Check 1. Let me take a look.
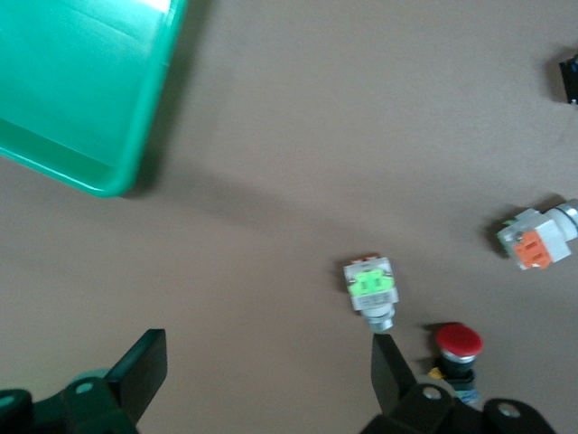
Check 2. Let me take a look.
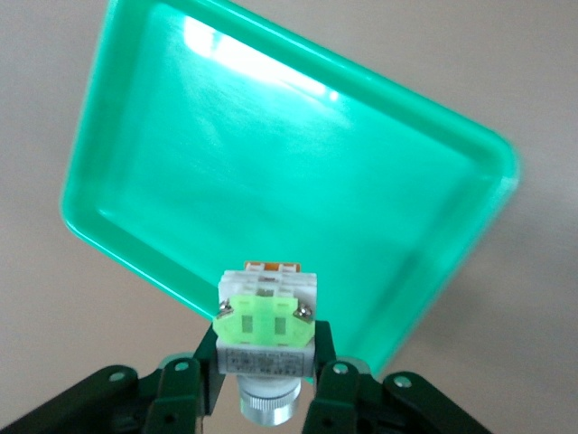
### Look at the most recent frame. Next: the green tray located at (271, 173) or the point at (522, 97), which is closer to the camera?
point at (522, 97)

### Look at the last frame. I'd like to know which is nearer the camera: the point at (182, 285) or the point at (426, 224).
point at (426, 224)

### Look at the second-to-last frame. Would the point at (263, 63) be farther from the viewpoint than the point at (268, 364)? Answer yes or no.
no

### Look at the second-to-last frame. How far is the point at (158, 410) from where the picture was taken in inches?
15.4

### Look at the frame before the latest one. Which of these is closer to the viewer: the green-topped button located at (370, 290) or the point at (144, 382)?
point at (144, 382)

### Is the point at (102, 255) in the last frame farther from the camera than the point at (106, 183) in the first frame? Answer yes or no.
yes

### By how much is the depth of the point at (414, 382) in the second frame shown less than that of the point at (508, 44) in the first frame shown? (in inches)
5.8

